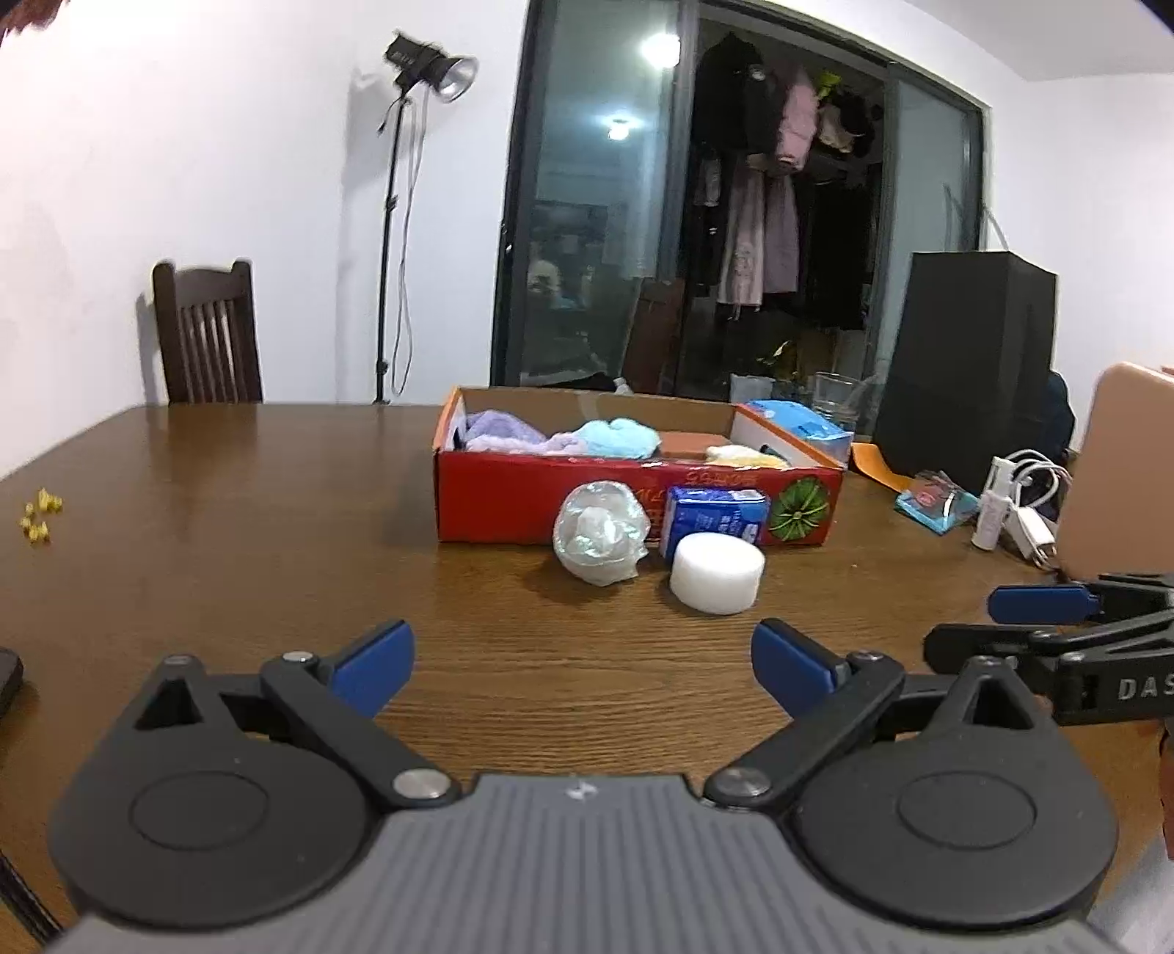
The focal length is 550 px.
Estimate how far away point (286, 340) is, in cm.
134.6
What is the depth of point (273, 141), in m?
0.98
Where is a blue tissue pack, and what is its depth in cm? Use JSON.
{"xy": [690, 508], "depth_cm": 36.8}
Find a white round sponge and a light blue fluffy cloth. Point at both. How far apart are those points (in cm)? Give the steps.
White round sponge: pixel (715, 577), depth ≈ 32.9 cm
Light blue fluffy cloth: pixel (609, 439), depth ≈ 51.9 cm
Difference in the image plane ≈ 11.8 cm
Depth difference = 51.9 − 32.9 = 19.0 cm
Straight-line distance = √(difference in the image plane² + depth difference²) = √(11.8² + 19.0²) = 22.4 cm
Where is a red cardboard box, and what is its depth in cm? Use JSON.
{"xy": [491, 498], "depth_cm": 37.2}
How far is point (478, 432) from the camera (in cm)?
49.8
